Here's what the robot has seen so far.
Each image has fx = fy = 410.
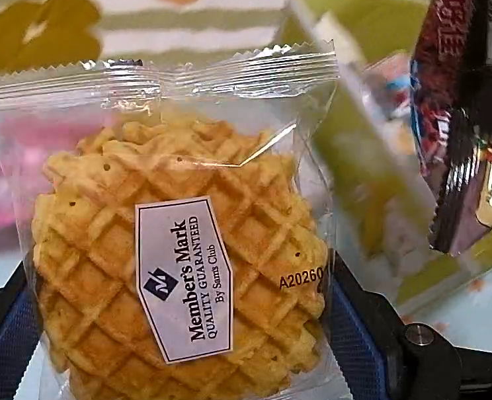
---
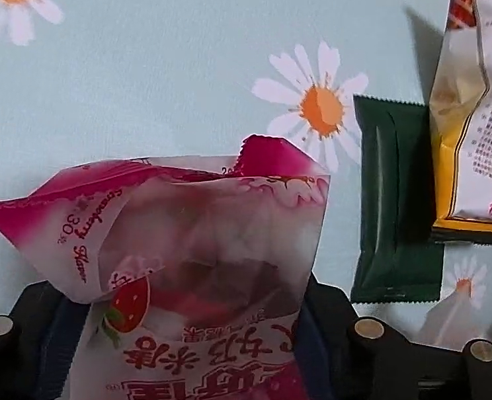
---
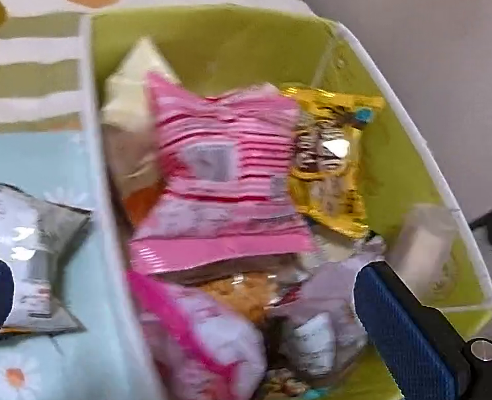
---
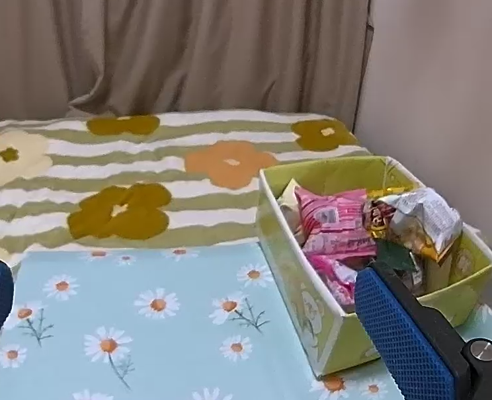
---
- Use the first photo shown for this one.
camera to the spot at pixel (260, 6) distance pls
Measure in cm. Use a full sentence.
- Seen from the camera, the spot at pixel (260, 6) lies at a depth of 90.0 cm.
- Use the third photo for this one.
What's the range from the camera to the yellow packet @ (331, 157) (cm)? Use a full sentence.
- The z-distance from the camera to the yellow packet @ (331, 157) is 28.8 cm.
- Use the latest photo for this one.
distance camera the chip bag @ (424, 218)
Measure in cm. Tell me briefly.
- The scene depth at the chip bag @ (424, 218) is 49.1 cm.
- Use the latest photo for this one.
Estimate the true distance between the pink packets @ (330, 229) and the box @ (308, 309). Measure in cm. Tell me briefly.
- Straight-line distance, the pink packets @ (330, 229) to the box @ (308, 309): 11.1 cm.
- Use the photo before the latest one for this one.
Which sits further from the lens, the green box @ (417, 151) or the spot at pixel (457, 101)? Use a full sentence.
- When the spot at pixel (457, 101) and the green box @ (417, 151) are compared by camera distance, the farther is the spot at pixel (457, 101).
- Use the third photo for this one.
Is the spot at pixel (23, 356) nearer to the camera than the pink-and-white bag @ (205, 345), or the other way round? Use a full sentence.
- Of the pink-and-white bag @ (205, 345) and the spot at pixel (23, 356), the shallower in depth is the pink-and-white bag @ (205, 345).
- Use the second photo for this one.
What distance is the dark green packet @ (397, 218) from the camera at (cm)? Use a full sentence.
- The camera sees the dark green packet @ (397, 218) at a depth of 18.2 cm.
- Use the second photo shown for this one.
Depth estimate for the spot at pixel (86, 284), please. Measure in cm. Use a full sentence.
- The photo places the spot at pixel (86, 284) at a depth of 9.0 cm.
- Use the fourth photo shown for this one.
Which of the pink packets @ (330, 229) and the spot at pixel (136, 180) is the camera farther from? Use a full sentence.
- Between the pink packets @ (330, 229) and the spot at pixel (136, 180), the more distant from the lens is the spot at pixel (136, 180).
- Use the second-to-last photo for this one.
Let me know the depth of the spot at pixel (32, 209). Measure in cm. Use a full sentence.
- The distance between the lens and the spot at pixel (32, 209) is 24.8 cm.
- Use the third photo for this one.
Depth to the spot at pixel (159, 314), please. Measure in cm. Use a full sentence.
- The z-distance from the camera to the spot at pixel (159, 314) is 20.0 cm.
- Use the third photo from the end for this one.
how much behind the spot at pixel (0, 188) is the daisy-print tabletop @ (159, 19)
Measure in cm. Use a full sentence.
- With the spot at pixel (0, 188) set to zero depth, the daisy-print tabletop @ (159, 19) sits at 2.7 cm.
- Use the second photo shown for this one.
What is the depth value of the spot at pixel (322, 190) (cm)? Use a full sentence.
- The range from the camera to the spot at pixel (322, 190) is 10.1 cm.
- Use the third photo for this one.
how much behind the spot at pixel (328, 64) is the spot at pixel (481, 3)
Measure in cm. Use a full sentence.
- From the viewpoint, the spot at pixel (481, 3) is farther than the spot at pixel (328, 64) by approximately 25.1 cm.
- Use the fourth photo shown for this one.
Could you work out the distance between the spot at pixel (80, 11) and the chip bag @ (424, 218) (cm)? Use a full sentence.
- The segment joining the spot at pixel (80, 11) and the chip bag @ (424, 218) has a length of 141.0 cm.
